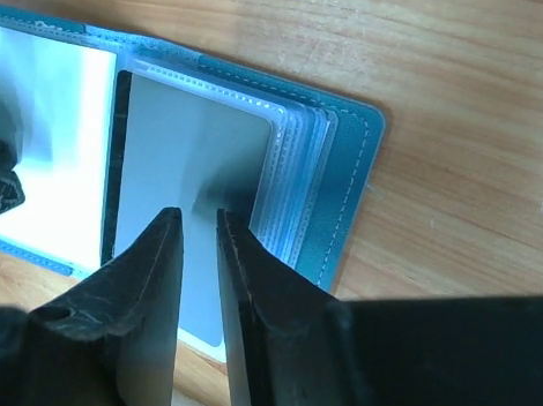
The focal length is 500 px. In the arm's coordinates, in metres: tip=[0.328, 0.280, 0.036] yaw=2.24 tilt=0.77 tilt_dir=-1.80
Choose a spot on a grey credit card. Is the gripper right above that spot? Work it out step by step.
Grey credit card: pixel (194, 148)
Going straight down, the gripper lands at: (204, 209)
Offset right in the image ≈ -0.002 m
Offset up in the image ≈ 0.020 m
Image right, in the arm's axes = (cos(yaw), sin(yaw)) = (cos(2.24), sin(2.24)) = (-0.620, 0.784)
Image up, in the arm's axes = (-sin(yaw), cos(yaw)) = (-0.784, -0.620)
Move = offset right · image right + offset up · image up = -0.002 · (-0.620, 0.784) + 0.020 · (-0.784, -0.620) = (-0.014, -0.014) m
New position = tip + move = (0.328, 0.280) + (-0.014, -0.014) = (0.314, 0.266) m
Distance to move = √((-0.014)² + (-0.014)²) = 0.01980 m
Lined up (within 0.02 m)? 0.01980 < 0.02, so yes
